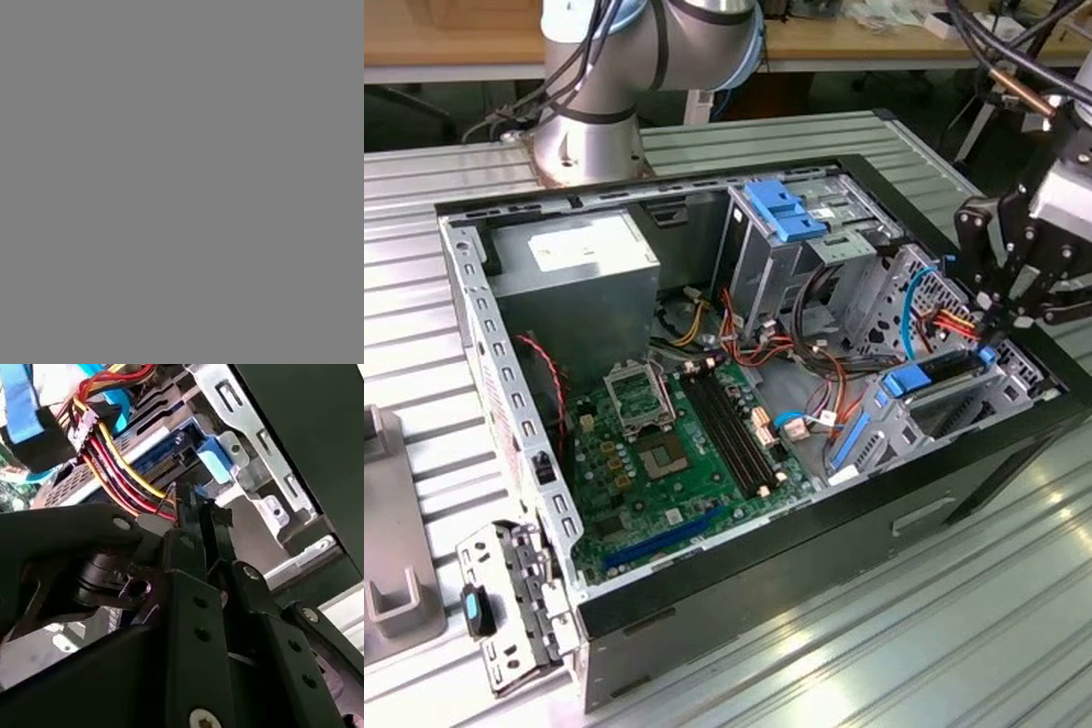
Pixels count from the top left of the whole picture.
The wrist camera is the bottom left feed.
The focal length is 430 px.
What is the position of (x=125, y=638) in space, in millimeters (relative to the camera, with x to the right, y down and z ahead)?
(-11, 18, 82)

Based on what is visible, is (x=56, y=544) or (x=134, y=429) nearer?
(x=56, y=544)

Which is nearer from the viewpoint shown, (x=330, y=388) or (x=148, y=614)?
(x=148, y=614)

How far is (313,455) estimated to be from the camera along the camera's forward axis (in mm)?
167

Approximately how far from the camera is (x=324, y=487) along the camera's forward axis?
0.174 m

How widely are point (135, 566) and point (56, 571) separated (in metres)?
0.022

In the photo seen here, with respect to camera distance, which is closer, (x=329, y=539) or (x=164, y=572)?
(x=164, y=572)

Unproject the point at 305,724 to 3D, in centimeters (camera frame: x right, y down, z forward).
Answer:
(2.1, 3.0, 7.3)

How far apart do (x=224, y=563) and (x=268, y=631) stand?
0.128 feet

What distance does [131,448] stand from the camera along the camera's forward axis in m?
0.192

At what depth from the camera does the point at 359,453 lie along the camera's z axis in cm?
16.8

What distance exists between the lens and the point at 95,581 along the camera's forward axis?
0.108 meters

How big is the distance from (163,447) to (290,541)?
2.74 inches

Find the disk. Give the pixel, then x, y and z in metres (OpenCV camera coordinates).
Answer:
[140,451], at (-0.018, -0.041, 0.186)

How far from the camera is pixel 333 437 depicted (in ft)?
0.540

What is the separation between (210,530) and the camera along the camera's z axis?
0.148m

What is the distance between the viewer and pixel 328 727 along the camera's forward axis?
0.246ft

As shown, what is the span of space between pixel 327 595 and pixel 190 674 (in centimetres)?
14.4
